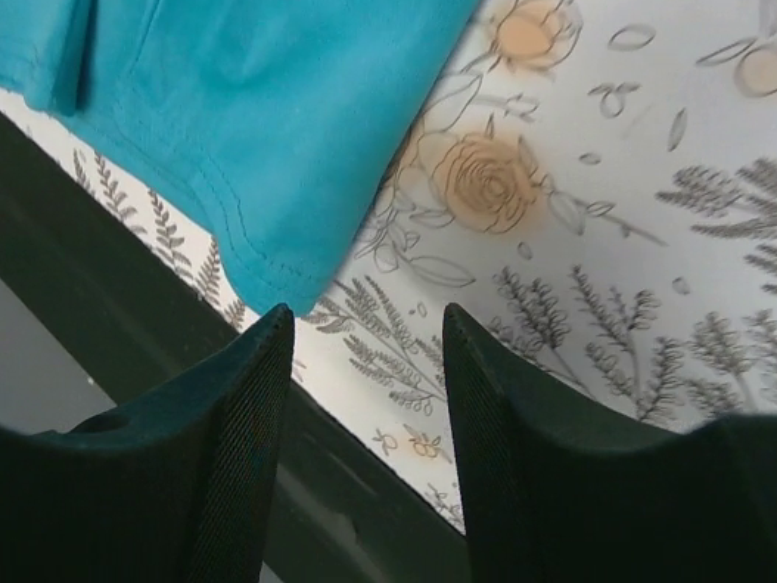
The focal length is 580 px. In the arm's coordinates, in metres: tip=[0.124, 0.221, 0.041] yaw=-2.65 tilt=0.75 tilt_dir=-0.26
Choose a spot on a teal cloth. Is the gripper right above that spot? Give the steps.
Teal cloth: pixel (245, 42)
Where the gripper would land: (425, 274)
Error right in the picture ≈ -0.059 m
Error up in the picture ≈ 0.064 m
Picture right, in the arm's axes = (cos(yaw), sin(yaw)) = (cos(-2.65), sin(-2.65)) = (-0.882, -0.472)
Picture up, in the arm's axes = (-sin(yaw), cos(yaw)) = (0.472, -0.882)
Move = error right * picture right + error up * picture up = -0.059 * (-0.882, -0.472) + 0.064 * (0.472, -0.882) = (0.082, -0.029) m
New position = tip + move = (0.124, 0.221) + (0.082, -0.029) = (0.206, 0.192) m
Distance to move = sqrt(0.082^2 + (-0.029)^2) = 0.087 m
Lined up (within 0.02 m)? 0.087 >= 0.02, so no
